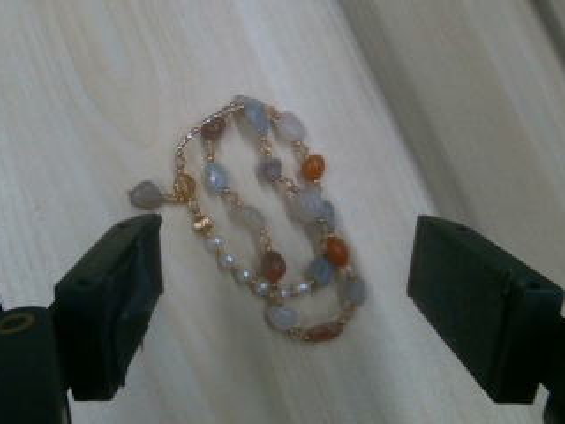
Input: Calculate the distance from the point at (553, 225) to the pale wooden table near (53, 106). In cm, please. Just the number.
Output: 17.9
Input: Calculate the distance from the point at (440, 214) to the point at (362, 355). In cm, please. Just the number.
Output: 5.5
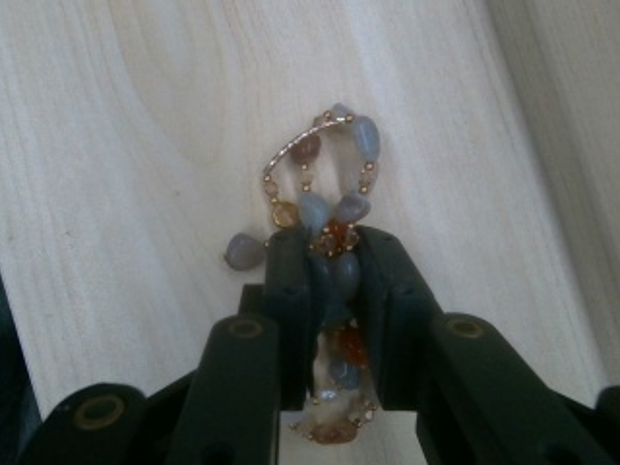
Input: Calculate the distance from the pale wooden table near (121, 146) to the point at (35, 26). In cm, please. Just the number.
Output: 4.2
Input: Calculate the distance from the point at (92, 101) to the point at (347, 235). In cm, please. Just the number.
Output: 7.9
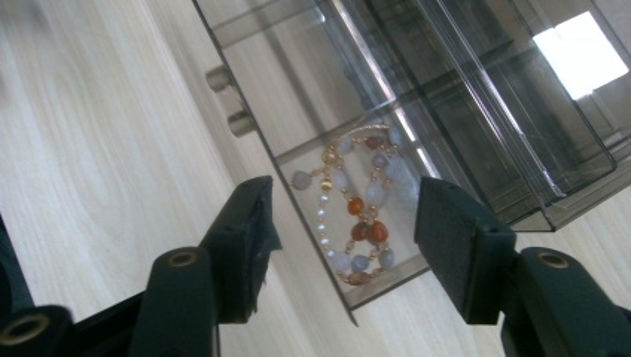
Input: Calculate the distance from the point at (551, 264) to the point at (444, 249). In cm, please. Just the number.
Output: 2.6
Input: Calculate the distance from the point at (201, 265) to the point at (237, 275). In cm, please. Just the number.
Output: 1.0
